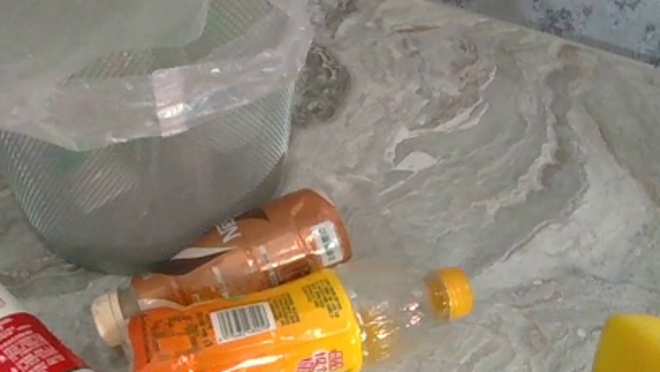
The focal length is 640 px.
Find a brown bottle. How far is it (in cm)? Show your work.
Pixel: (280, 241)
Edges: (93, 312), (340, 218)
Size in the image = √((340 − 93)² + (312 − 218)²) = 264 px
Real size ≈ 16.2 cm
Distance from the camera = focal length × real size ÷ size in the image = 640 × 16.2 ÷ 264 = 39.3 cm
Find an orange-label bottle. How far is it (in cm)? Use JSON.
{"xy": [215, 355], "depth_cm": 33.5}
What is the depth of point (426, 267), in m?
0.442
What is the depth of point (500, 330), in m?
0.407
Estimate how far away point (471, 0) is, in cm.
74.6
